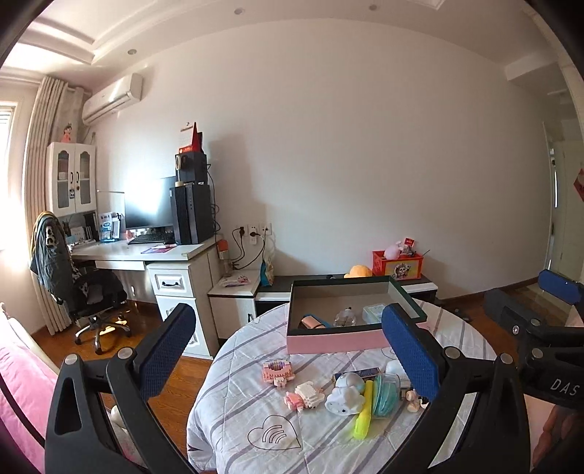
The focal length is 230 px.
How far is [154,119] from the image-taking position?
150.9 cm

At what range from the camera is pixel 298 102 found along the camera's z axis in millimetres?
1433

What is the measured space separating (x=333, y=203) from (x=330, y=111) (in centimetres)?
69.6

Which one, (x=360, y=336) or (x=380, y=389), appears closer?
(x=380, y=389)

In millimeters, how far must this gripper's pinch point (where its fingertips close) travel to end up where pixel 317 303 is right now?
473

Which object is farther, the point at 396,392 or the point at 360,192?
the point at 360,192

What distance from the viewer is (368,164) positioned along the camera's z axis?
1481 millimetres

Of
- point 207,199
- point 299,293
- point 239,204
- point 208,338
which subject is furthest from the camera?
point 239,204

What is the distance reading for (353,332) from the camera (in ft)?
1.229

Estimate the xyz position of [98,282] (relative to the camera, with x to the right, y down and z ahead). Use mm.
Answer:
(-1504, 336, 1300)

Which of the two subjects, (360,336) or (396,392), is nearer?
(396,392)

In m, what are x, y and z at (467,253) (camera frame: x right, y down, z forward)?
(1.619, 0.125, 1.528)

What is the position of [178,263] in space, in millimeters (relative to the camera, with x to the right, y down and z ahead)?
(-583, 129, 1111)

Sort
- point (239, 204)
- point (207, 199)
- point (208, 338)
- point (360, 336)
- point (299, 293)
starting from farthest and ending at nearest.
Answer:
point (239, 204)
point (207, 199)
point (208, 338)
point (299, 293)
point (360, 336)

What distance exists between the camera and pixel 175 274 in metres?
1.126

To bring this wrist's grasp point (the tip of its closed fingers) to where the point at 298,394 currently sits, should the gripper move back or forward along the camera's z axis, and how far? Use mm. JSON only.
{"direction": "forward", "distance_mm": 140}

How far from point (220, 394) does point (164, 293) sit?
1.080 metres

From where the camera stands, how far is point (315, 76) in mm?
1383

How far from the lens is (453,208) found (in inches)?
58.05

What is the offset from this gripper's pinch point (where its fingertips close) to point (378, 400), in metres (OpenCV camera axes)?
(0.122, 0.178, 0.092)

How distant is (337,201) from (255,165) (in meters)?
0.631

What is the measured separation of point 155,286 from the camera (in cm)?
115.7

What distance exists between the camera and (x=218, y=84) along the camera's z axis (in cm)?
143.2

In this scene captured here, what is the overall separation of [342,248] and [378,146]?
81.0cm

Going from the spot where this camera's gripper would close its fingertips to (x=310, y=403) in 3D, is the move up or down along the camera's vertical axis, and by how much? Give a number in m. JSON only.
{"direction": "down", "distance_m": 0.194}

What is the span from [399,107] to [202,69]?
1652 mm

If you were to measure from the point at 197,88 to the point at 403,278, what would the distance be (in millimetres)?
2166
